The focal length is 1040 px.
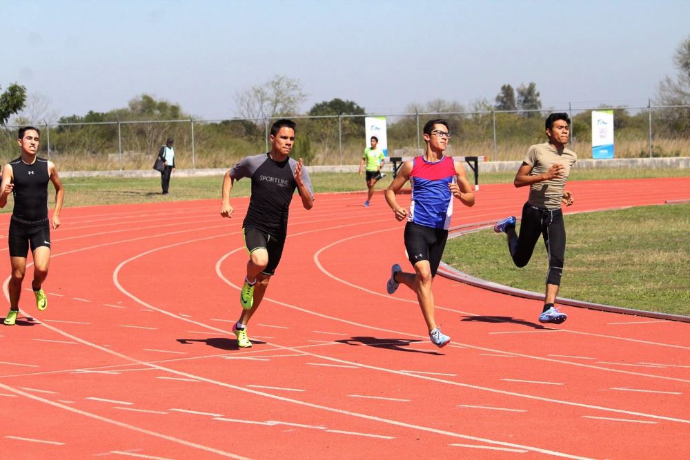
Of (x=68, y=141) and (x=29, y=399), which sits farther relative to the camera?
(x=68, y=141)

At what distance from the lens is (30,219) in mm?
10438

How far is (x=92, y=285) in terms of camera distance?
44.2 ft

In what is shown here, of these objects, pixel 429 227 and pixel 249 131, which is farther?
pixel 249 131

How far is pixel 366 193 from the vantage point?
32281mm

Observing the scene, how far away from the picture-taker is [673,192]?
98.8ft

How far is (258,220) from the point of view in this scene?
9016 mm

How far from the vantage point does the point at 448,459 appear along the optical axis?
18.0 feet

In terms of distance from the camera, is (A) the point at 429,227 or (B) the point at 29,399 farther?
(A) the point at 429,227

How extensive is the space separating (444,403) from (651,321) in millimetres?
3892

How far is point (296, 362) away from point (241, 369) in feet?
1.59

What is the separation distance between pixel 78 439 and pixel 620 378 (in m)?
3.87

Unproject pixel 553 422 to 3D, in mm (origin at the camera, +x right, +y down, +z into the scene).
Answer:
(1248, 1155, 6258)

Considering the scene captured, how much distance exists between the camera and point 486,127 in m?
53.0

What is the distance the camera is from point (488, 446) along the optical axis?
571cm

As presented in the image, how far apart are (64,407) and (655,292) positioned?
23.7 ft

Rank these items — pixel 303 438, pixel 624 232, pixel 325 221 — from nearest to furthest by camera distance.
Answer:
pixel 303 438
pixel 624 232
pixel 325 221

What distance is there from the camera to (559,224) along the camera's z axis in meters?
10.3

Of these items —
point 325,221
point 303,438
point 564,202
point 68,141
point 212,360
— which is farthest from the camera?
point 68,141

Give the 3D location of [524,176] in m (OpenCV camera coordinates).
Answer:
(1.76, -0.52, 10.25)

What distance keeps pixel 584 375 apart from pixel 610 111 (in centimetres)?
3773

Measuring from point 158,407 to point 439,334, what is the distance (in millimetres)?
2770

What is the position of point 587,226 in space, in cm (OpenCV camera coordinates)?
(466, -7, 2005)
